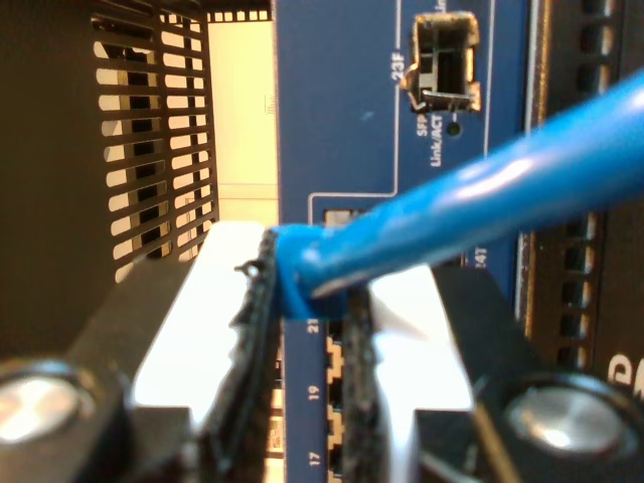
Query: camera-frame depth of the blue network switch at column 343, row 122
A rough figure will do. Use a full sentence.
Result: The range from the camera to the blue network switch at column 343, row 122 is 11 centimeters.
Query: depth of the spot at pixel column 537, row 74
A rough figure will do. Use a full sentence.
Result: The range from the camera to the spot at pixel column 537, row 74 is 10 centimeters.
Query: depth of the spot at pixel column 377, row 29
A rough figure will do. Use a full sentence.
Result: The range from the camera to the spot at pixel column 377, row 29 is 11 centimeters.
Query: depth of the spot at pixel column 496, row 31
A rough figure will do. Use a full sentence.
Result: The range from the camera to the spot at pixel column 496, row 31 is 10 centimeters.
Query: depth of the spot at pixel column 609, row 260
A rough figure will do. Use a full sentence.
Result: The range from the camera to the spot at pixel column 609, row 260 is 10 centimeters.
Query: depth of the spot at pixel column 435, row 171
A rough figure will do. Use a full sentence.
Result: The range from the camera to the spot at pixel column 435, row 171 is 11 centimeters.
